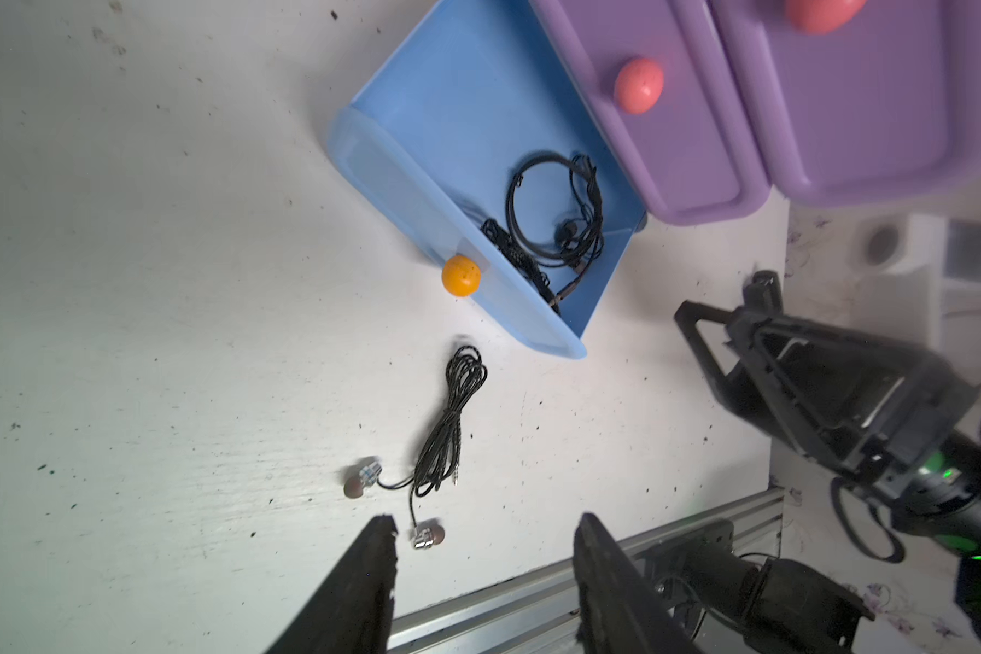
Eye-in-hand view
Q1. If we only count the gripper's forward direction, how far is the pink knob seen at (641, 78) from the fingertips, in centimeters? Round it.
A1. Roughly 15 centimeters.

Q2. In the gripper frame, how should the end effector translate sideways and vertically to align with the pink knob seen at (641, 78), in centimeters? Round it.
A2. Right: 8 centimeters; up: 11 centimeters.

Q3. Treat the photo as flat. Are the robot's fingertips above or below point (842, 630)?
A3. Above.

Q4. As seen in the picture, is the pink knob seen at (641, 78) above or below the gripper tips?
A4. Above.

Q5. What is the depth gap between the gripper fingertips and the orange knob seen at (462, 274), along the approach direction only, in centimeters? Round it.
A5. Roughly 14 centimeters.

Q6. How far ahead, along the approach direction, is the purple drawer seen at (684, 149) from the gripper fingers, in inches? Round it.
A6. Roughly 7 inches.

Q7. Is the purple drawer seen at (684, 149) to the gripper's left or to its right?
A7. Right.

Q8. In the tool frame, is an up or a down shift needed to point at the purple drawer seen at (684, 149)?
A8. Up.

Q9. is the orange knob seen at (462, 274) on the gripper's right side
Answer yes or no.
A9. No.

